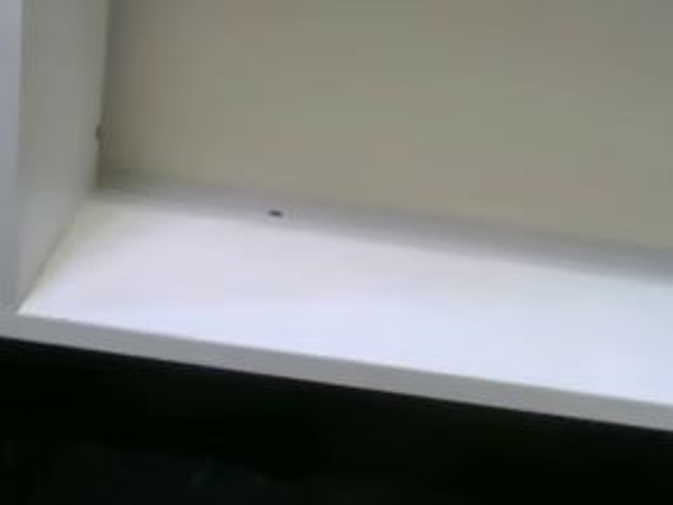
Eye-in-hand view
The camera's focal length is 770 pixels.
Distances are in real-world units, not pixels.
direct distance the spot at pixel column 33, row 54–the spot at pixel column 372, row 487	25.4 centimetres.
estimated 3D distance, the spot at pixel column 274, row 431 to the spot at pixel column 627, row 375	17.4 centimetres.
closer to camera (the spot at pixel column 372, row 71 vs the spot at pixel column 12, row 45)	The spot at pixel column 12, row 45.
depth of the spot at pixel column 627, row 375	34.6 centimetres.
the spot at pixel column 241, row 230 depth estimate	43.4 centimetres.
